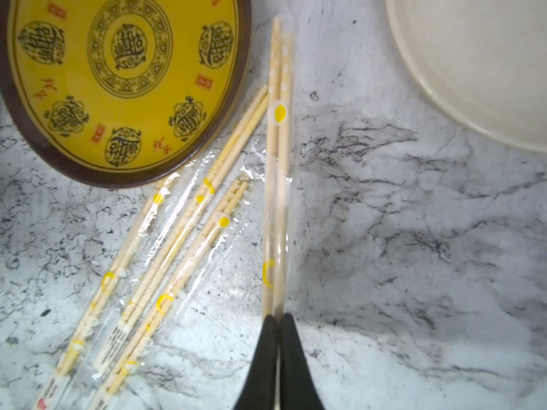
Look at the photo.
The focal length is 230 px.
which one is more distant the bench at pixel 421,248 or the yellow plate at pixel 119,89 The yellow plate is the farther one.
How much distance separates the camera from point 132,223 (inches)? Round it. Point 132,223 sits about 6 inches away.
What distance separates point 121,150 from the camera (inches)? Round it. The depth is 5 inches.
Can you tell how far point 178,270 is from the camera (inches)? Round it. Maybe 6 inches.
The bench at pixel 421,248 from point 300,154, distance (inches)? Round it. They're about 3 inches apart.
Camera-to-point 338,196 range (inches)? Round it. About 5 inches.
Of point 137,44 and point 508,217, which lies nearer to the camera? Point 508,217 sits closer.
